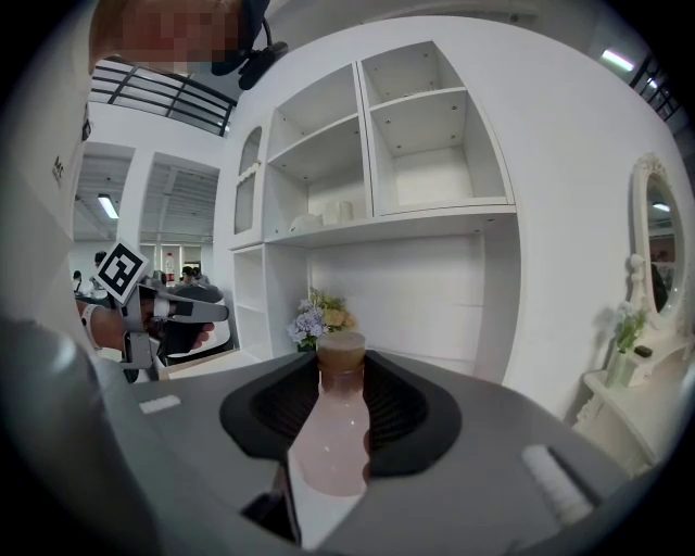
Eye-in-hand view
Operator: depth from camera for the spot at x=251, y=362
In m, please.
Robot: Close to 0.612 meters.
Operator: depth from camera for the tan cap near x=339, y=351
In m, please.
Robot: Close to 0.094 meters.
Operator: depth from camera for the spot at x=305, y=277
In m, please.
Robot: Close to 0.729 meters.
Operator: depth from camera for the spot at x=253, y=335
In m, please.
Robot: Close to 0.744 meters.
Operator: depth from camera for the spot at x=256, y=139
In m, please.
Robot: Close to 0.552 meters.
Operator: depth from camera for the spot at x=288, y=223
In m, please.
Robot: Close to 0.635 meters.
